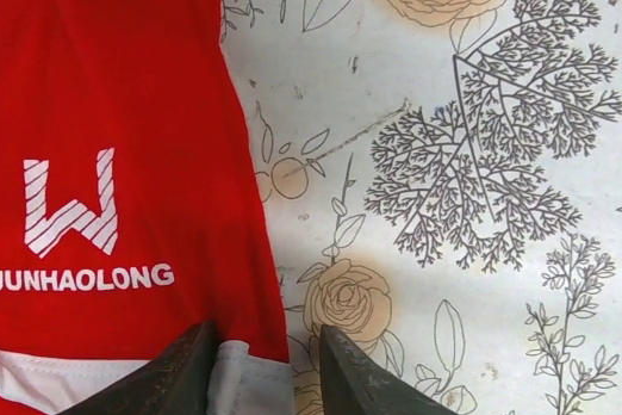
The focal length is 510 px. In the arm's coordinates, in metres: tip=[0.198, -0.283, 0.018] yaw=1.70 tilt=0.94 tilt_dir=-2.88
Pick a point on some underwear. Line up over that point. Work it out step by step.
Underwear: at (14, 222)
Spot straight below the gripper: (264, 337)
Offset right in the image ≈ -0.077 m
Offset up in the image ≈ 0.033 m
Image right, in the arm's axes = (cos(yaw), sin(yaw)) = (cos(1.70), sin(1.70)) = (-0.129, 0.992)
Image up, in the arm's axes = (-sin(yaw), cos(yaw)) = (-0.992, -0.129)
Move = offset right · image right + offset up · image up = -0.077 · (-0.129, 0.992) + 0.033 · (-0.992, -0.129) = (-0.023, -0.081) m
Goal = tip + move = (0.198, -0.283) + (-0.023, -0.081) = (0.175, -0.364) m
Length of the move = √((-0.023)² + (-0.081)²) = 0.084 m
Lined up to begin with (within 0.02 m)? 0.084 ≥ 0.02, so no
